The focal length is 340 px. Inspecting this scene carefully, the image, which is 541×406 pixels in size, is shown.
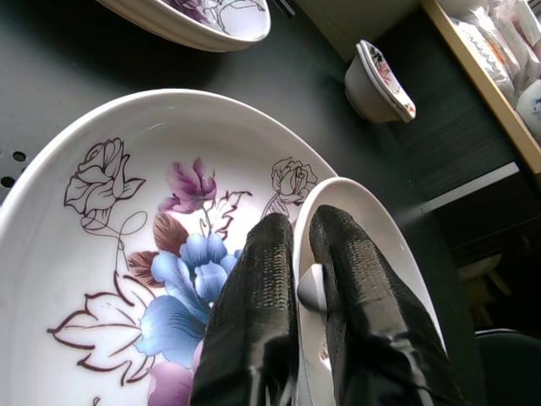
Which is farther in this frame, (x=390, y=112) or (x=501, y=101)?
(x=501, y=101)

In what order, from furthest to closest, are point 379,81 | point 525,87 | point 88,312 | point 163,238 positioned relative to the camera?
1. point 525,87
2. point 379,81
3. point 163,238
4. point 88,312

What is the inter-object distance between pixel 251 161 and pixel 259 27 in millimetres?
122

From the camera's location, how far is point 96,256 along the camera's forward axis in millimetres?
116

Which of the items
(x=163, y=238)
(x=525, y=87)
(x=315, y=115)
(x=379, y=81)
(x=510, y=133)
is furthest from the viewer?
(x=525, y=87)

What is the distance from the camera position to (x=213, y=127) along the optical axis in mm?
167

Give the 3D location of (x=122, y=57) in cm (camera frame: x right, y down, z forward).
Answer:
(-7.7, -7.5, 17.8)

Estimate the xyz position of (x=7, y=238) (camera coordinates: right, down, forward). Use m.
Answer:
(-0.060, 0.009, 0.078)

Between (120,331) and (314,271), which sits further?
(120,331)

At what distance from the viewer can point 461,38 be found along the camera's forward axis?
55.9cm

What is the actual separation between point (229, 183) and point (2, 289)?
0.387ft

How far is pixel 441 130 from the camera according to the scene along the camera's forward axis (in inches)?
21.67

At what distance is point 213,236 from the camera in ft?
0.53

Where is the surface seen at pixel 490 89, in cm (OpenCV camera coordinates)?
(33.5, -16.7, 51.0)

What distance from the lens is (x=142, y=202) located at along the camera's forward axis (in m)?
0.14

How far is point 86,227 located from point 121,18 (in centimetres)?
13.6

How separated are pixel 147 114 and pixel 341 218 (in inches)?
3.48

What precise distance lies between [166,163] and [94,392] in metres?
0.09

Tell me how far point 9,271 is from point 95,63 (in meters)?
0.12

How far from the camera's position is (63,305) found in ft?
0.33

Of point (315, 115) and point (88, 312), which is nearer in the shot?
point (88, 312)

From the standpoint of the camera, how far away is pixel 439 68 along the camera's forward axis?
22.28 inches

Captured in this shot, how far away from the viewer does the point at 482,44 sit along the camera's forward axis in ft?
2.00
